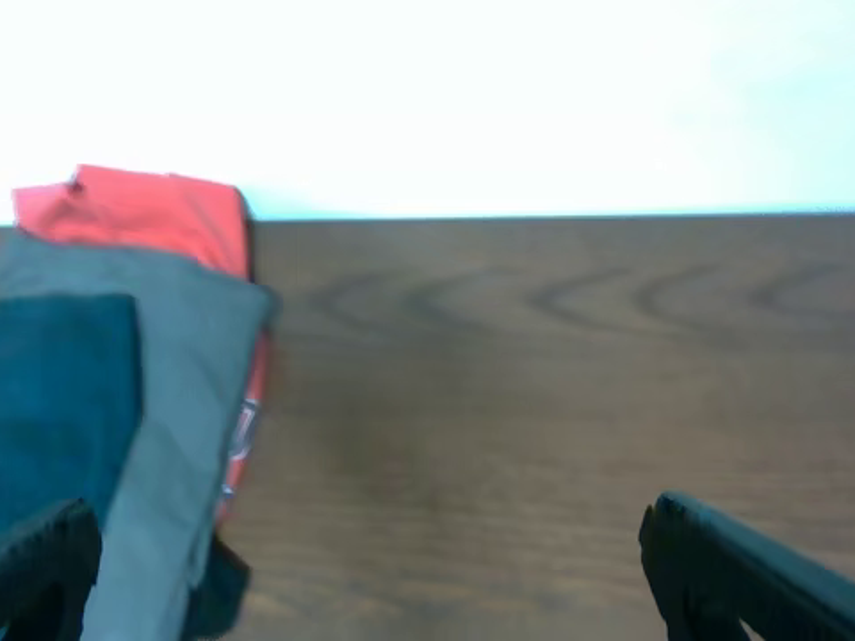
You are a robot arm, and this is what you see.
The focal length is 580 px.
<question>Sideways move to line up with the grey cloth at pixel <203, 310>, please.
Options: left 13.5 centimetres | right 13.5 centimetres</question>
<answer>left 13.5 centimetres</answer>
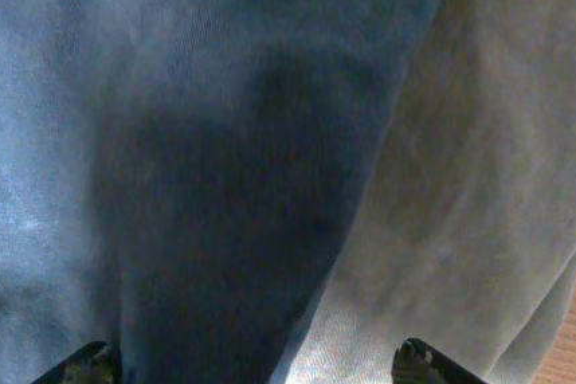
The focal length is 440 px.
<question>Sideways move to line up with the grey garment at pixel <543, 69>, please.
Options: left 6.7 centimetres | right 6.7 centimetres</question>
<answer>right 6.7 centimetres</answer>
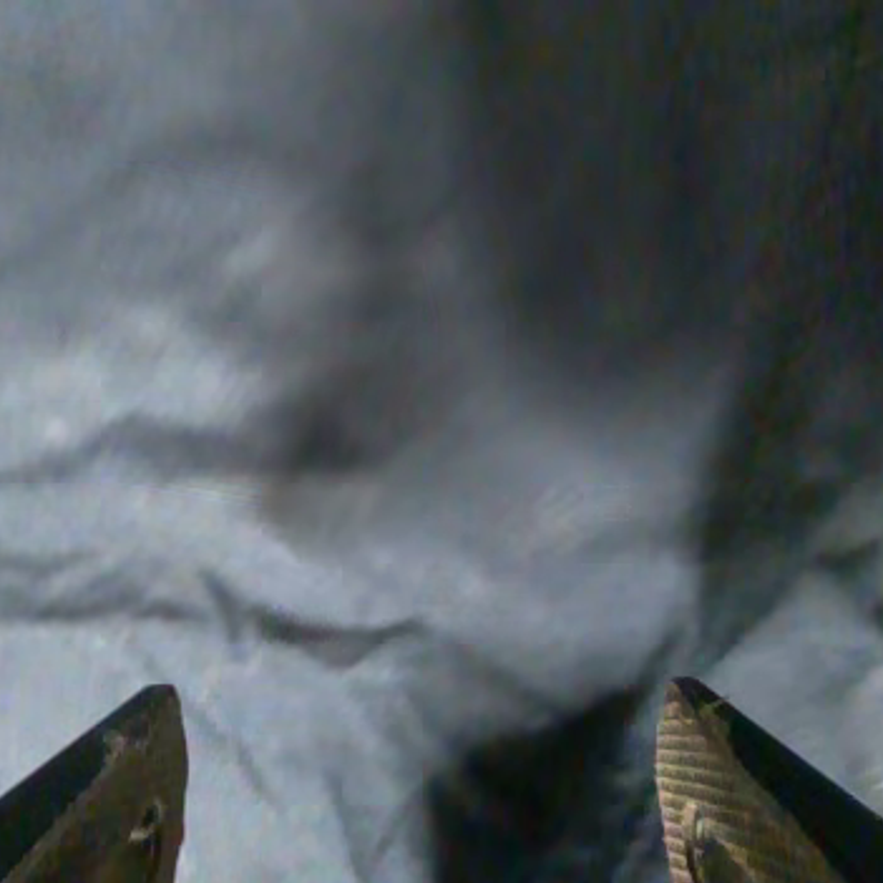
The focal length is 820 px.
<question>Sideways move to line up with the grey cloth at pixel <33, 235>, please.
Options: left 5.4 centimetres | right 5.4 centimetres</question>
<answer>left 5.4 centimetres</answer>
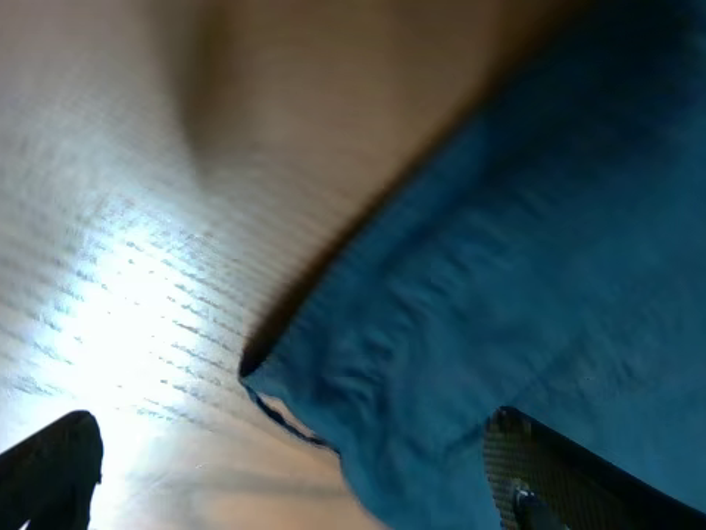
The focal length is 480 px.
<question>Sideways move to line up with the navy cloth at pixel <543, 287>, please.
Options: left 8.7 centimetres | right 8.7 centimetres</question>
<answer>right 8.7 centimetres</answer>
